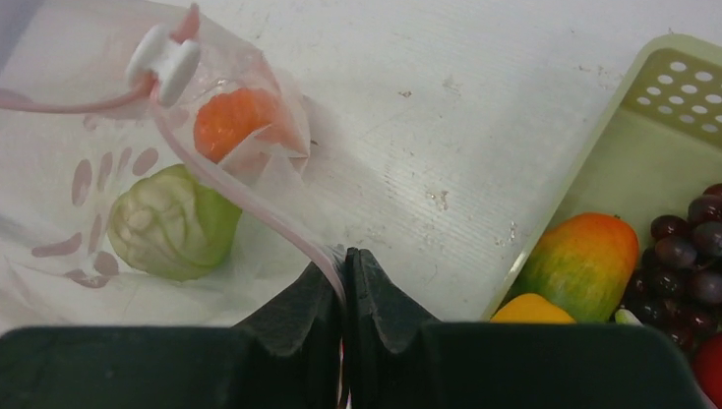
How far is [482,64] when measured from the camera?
1.181 feet

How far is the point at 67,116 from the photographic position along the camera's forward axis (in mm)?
438

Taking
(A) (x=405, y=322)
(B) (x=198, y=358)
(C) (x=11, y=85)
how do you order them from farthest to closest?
(C) (x=11, y=85) → (A) (x=405, y=322) → (B) (x=198, y=358)

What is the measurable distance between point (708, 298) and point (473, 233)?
149mm

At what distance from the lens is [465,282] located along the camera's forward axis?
0.335 metres

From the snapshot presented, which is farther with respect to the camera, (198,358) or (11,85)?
(11,85)

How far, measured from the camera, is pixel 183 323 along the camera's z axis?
37.6 cm

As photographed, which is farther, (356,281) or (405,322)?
(356,281)

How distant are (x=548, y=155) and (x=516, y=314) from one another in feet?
0.527

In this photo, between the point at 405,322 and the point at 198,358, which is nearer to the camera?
the point at 198,358

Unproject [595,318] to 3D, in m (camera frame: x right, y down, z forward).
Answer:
(0.145, 0.070, 0.265)

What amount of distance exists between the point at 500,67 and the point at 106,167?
38.0cm

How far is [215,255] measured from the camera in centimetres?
33.3

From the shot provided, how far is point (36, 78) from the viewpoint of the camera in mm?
458

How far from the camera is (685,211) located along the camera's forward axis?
0.306 metres

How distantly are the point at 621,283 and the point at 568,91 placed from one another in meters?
0.158

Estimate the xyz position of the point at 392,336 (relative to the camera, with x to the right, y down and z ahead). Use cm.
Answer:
(0.5, 2.2, 7.2)

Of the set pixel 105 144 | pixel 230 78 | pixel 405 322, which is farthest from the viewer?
pixel 105 144

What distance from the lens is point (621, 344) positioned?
3.4 centimetres

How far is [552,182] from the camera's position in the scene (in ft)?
1.092

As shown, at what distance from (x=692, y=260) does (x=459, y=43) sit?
0.234 metres

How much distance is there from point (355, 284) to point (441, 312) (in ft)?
0.819

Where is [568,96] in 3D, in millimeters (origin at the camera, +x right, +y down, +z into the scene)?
(164, -86, 340)
